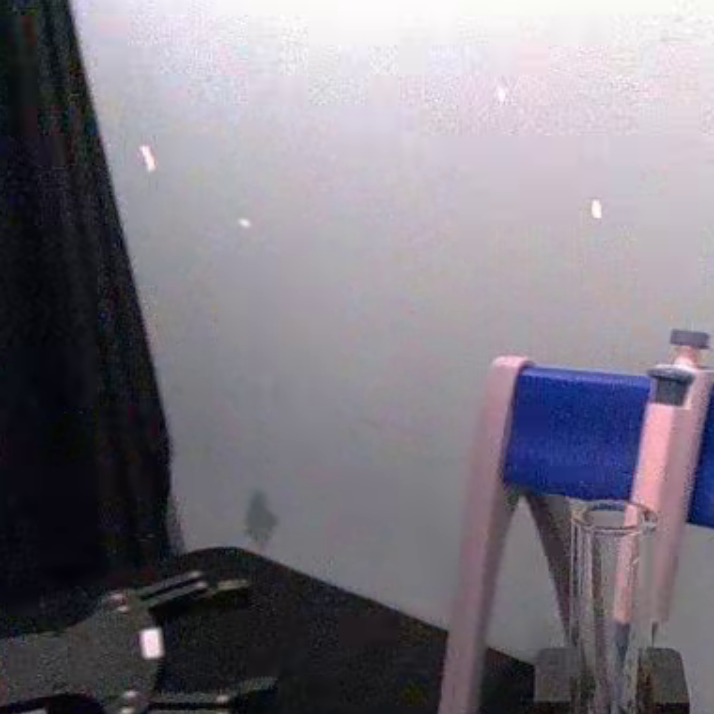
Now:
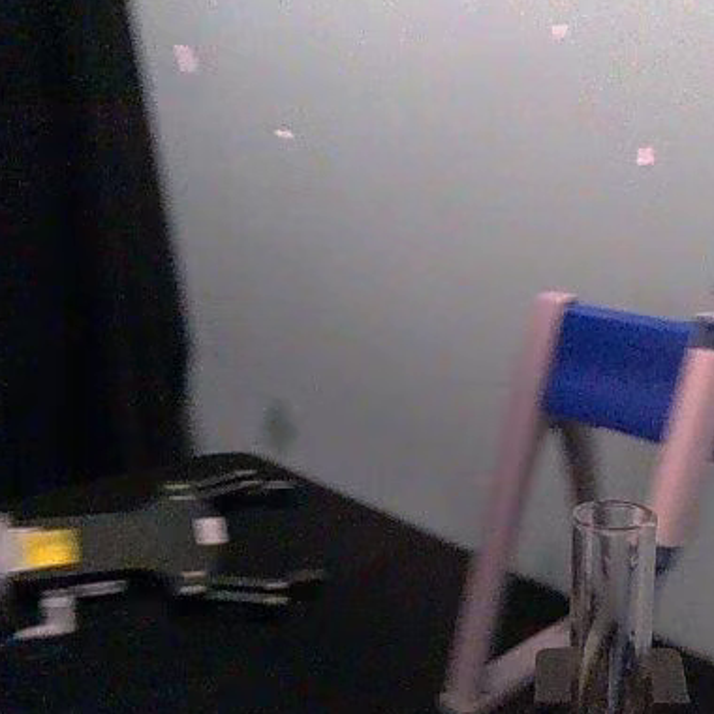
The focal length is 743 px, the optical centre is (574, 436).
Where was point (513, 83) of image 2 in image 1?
[462, 150]
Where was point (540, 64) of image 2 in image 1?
[486, 129]
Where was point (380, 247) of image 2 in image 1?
[344, 325]
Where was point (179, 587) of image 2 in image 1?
[111, 710]
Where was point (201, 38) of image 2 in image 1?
[162, 137]
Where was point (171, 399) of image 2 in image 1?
[149, 497]
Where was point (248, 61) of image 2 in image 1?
[207, 154]
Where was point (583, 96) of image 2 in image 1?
[531, 156]
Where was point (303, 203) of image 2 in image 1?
[266, 289]
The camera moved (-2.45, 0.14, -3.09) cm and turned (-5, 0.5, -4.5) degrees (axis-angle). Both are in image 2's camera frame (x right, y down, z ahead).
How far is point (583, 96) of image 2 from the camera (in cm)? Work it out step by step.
In image 1: (531, 156)
Lens distortion: small
Corrected for the turn = (531, 156) rotated by (5, -0.5, 4.5) degrees = (548, 76)
Disparity in x = 548 - 583 = -35 px
Pixels from centre = 548 - 574 = -26 px
Depth = (focal length * move right - pixels from centre * move ahead) / disparity = (743 * (-2.45) - (-26) * (-3.09)) / (-35) = (-1820.35 - 80.34) / (-35) = -1900.69 / (-35) = 54.3 cm
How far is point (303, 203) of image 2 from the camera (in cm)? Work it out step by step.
In image 1: (266, 289)
Lens distortion: small
Corrected for the turn = (266, 289) rotated by (5, -0.5, 4.5) degrees = (267, 195)
Disparity in x = 267 - 303 = -36 px
Pixels from centre = 267 - 574 = -307 px
Depth = (focal length * move right - pixels from centre * move ahead) / disparity = (743 * (-2.45) - (-307) * (-3.09)) / (-36) = (-1820.35 - 948.63) / (-36) = -2768.98 / (-36) = 76.9 cm
